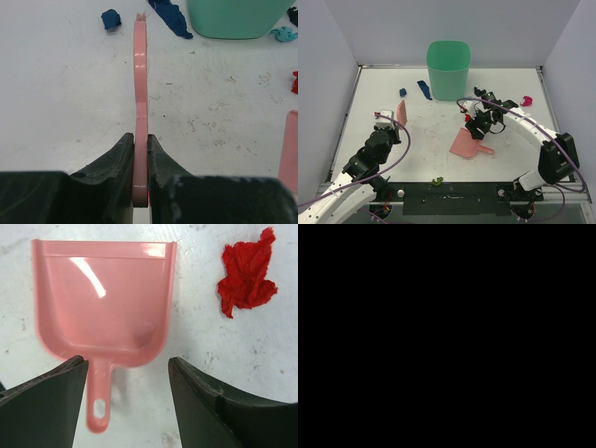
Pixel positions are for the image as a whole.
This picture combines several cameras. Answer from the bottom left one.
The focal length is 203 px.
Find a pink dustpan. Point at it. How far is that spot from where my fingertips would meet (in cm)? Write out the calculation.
Where the fingertips would meet: at (126, 360), depth ≈ 14.9 cm
Pink dustpan: at (107, 303), depth ≈ 22.4 cm
Ahead = object depth - fingertip depth = 22.4 - 14.9 = 7.5 cm
Right of the fingertips ≈ -2.3 cm
Down from the fingertips ≈ -5.4 cm
Total distance = sqrt(ahead^2 + right^2 + down^2) = sqrt(7.5^2 + (-2.3)^2 + (-5.4)^2) = 9.5 cm
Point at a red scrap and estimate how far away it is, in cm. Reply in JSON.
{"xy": [246, 275], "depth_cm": 19.4}
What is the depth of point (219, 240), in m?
0.20
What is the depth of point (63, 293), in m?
0.23
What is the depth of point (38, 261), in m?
0.21
